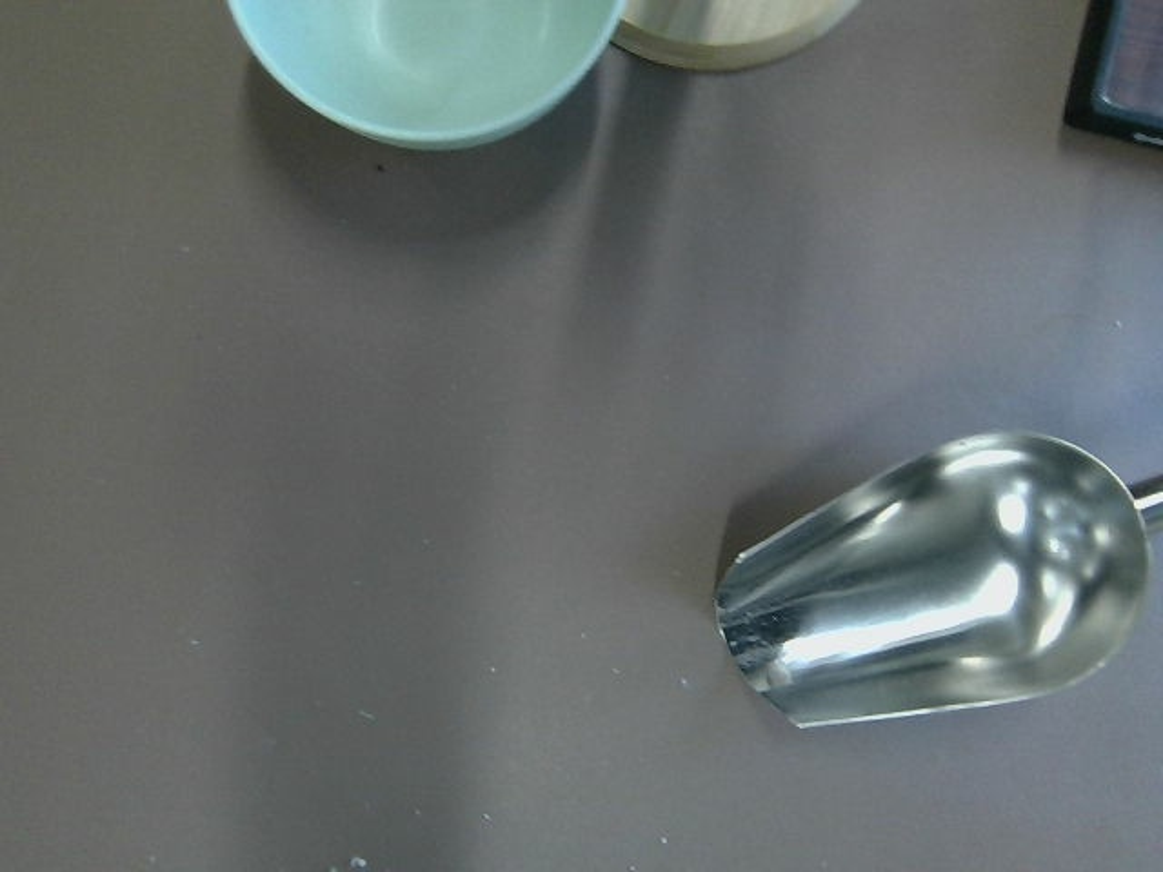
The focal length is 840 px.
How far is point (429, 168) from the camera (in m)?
0.330
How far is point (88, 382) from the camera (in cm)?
32.4
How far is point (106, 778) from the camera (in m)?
0.324
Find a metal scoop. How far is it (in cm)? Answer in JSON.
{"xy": [974, 576], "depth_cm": 30.1}
